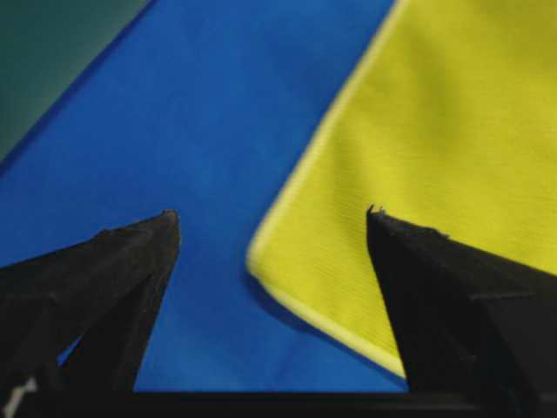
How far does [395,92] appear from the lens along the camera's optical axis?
28.3 cm

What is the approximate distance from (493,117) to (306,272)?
123 mm

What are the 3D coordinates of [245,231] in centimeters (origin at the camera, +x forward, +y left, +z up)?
(26.1, 1.1, -1.2)

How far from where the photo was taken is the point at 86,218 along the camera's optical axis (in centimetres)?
26.0

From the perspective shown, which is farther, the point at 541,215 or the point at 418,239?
the point at 541,215

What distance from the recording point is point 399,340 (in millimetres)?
136

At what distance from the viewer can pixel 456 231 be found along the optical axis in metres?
0.252

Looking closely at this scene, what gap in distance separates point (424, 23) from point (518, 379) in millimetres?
250

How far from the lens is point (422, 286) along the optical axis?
119mm

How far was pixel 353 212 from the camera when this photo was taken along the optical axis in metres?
0.258

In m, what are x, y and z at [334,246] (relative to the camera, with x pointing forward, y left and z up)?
(0.252, -0.030, -0.018)

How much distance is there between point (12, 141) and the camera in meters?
0.265

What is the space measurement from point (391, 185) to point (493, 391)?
0.180 metres

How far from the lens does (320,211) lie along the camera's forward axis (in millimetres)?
260

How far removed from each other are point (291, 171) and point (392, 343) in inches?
3.70

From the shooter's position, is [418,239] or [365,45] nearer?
[418,239]

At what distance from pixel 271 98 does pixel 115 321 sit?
179 mm

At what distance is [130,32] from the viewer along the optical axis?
1.008 feet

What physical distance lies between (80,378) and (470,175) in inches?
7.97

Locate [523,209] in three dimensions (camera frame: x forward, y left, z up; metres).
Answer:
(0.253, -0.117, -0.002)
